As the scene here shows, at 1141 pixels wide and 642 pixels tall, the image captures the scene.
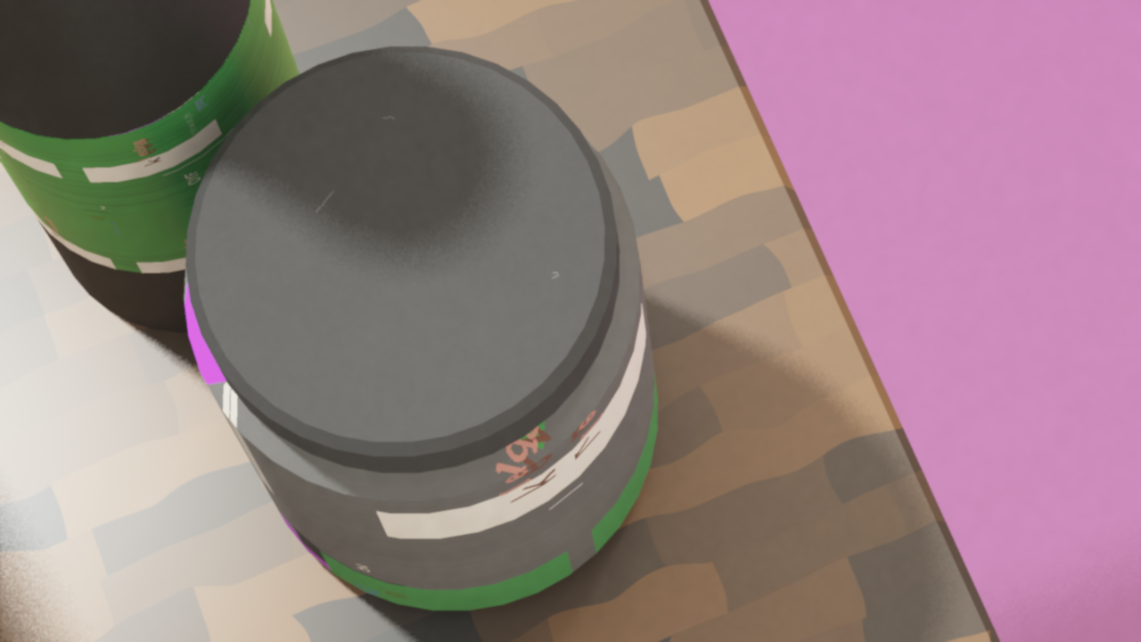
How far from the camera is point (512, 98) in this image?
0.606 meters

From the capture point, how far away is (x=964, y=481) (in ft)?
4.762

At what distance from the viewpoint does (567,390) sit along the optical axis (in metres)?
0.598

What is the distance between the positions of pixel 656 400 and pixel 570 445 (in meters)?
0.083

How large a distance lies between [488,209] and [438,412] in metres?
0.037

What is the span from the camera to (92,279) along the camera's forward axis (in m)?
0.697

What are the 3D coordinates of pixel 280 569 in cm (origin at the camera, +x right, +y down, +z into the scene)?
(-5.9, 5.0, 70.0)

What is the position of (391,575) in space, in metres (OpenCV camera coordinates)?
(-0.034, 0.049, 0.665)

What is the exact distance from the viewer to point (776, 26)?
1518 millimetres

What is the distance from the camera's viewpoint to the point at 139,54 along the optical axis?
58.3cm

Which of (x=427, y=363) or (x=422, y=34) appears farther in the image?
(x=422, y=34)

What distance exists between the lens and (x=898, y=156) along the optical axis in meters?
1.497

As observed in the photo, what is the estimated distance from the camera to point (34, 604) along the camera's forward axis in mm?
701

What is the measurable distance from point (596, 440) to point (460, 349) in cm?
4.5

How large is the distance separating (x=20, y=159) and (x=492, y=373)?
102 millimetres

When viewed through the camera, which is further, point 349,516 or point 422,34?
point 422,34

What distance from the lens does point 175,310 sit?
702 mm

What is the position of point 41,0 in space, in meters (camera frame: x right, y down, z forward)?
(-0.087, -0.053, 0.566)

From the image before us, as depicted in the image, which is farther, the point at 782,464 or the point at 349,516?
the point at 782,464

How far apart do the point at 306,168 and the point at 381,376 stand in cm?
4.1

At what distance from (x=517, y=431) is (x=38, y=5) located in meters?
0.109
